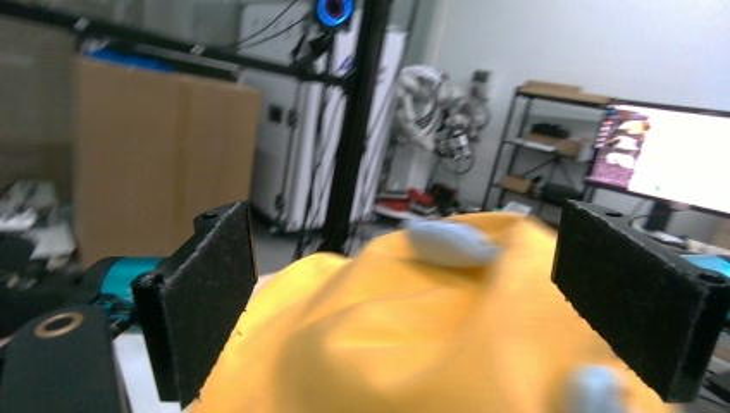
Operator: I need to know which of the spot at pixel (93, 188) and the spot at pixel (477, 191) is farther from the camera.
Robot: That's the spot at pixel (477, 191).
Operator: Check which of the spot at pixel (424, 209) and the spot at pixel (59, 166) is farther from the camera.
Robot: The spot at pixel (424, 209), it's more distant.
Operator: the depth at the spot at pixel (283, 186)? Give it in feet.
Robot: I'd say 7.5 ft.
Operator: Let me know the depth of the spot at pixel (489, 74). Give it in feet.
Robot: Somewhere near 11.5 ft.
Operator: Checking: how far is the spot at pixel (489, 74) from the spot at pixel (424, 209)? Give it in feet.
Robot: Straight line: 4.8 ft.
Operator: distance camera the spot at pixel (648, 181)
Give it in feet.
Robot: The camera is 5.0 ft from the spot at pixel (648, 181).
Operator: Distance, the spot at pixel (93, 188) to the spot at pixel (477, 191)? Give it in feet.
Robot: 10.1 ft
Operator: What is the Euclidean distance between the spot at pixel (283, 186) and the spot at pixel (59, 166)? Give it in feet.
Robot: Somewhere around 4.3 ft.
